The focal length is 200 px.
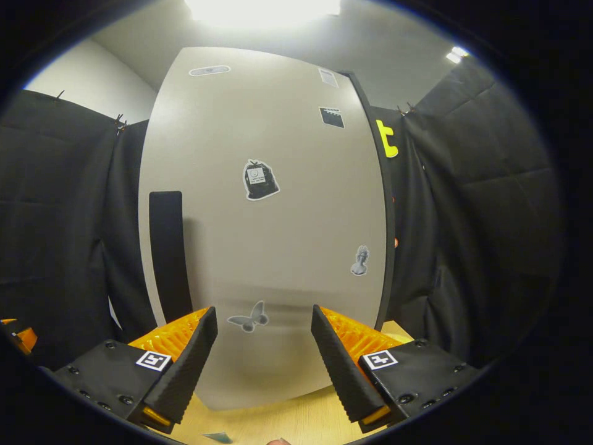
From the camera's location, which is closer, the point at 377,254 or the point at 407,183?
the point at 377,254

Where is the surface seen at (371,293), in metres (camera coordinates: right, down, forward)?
(0.132, 0.134, 0.303)

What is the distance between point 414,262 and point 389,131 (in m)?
0.822

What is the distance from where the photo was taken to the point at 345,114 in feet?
0.966

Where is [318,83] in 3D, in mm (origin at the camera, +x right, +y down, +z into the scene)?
(55, -291, 283)

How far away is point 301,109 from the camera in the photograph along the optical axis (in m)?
0.266

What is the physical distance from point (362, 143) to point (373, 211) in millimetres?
129

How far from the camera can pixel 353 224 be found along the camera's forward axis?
28.7 cm

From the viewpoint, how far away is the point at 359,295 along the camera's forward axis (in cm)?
29.3

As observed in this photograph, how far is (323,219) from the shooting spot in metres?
0.269

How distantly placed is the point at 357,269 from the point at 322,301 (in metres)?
0.077

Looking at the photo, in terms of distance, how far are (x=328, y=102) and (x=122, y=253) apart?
1021mm

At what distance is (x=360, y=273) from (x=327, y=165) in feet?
0.623

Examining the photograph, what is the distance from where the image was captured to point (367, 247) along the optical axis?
0.974 feet

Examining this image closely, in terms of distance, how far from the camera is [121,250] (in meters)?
0.651

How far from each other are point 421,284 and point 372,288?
2.627 ft

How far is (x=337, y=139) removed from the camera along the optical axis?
0.930 ft

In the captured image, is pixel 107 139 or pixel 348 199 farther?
pixel 107 139

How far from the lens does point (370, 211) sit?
11.78 inches

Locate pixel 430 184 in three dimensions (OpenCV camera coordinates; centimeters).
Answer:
(73.0, -22.8, 86.7)

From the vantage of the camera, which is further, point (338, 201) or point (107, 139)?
point (107, 139)
